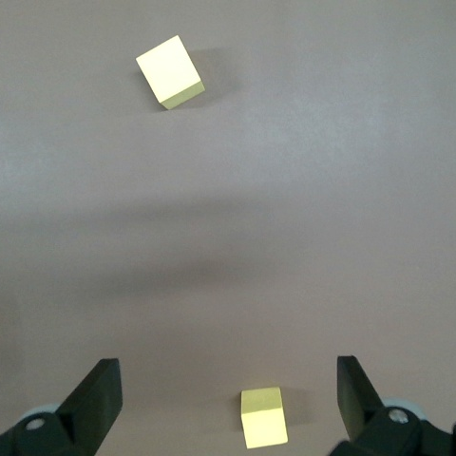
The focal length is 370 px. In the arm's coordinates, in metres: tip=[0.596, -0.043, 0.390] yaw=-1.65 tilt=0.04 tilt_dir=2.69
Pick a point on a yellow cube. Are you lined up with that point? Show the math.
Yellow cube: at (168, 68)
Spot straight below the gripper: (248, 228)
Error right in the picture ≈ -0.095 m
Error up in the picture ≈ 0.213 m
Picture right, in the arm's axes = (cos(yaw), sin(yaw)) = (cos(-1.65), sin(-1.65)) = (-0.079, -0.997)
Picture up, in the arm's axes = (-sin(yaw), cos(yaw)) = (0.997, -0.079)
Move = error right × picture right + error up × picture up = -0.095 × (-0.079, -0.997) + 0.213 × (0.997, -0.079) = (0.220, 0.078) m
Target = tip + move = (0.596, -0.043) + (0.220, 0.078) = (0.816, 0.035) m
Length of the move = √(0.220² + 0.078²) = 0.233 m
Lined up (within 0.02 m)? 0.233 ≥ 0.02, so no
